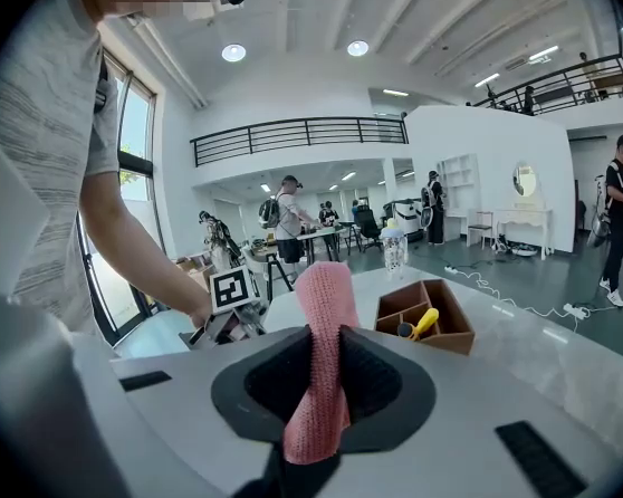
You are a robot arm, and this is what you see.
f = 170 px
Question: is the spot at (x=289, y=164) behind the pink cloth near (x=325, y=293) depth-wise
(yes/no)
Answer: Yes.

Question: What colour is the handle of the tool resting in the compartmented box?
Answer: The handle of the tool is mainly yellow, with some black.

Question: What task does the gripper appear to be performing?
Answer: The gripper appears to be picking up or moving a soft knitted item held between its jaws.

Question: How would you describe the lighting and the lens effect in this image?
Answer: The room is brightly lit by windows and ceiling lights, and the image shows strong wide-angle distortion.

